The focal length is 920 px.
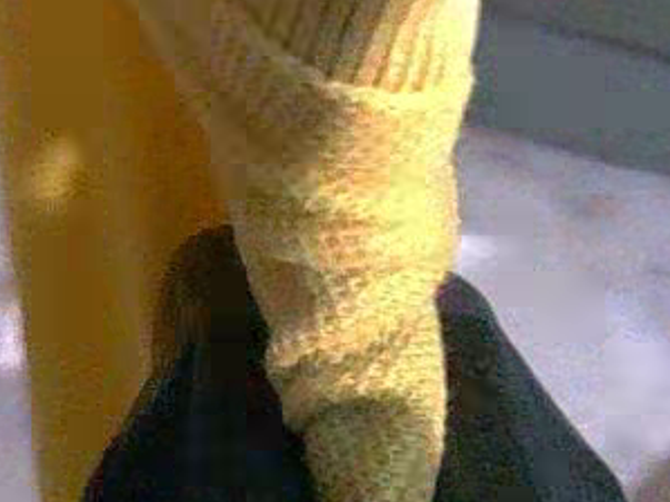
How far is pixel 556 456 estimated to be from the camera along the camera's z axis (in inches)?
2.41

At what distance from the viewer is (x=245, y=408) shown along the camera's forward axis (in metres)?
0.060

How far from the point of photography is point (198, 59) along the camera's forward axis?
61mm

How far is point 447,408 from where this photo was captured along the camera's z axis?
0.062 meters

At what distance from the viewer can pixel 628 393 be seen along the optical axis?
0.879 metres

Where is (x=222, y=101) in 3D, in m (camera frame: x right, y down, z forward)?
(-0.008, -0.010, 0.060)

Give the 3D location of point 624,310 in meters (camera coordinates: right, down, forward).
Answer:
(0.282, 0.059, 0.926)

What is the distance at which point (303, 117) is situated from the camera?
5.8 cm

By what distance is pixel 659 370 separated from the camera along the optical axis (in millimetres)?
897

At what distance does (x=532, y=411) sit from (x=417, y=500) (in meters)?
0.010

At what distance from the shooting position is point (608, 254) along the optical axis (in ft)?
3.141

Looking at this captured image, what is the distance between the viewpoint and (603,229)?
0.974 m

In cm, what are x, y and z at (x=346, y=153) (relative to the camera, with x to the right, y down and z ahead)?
(0.1, -0.6, 5.9)
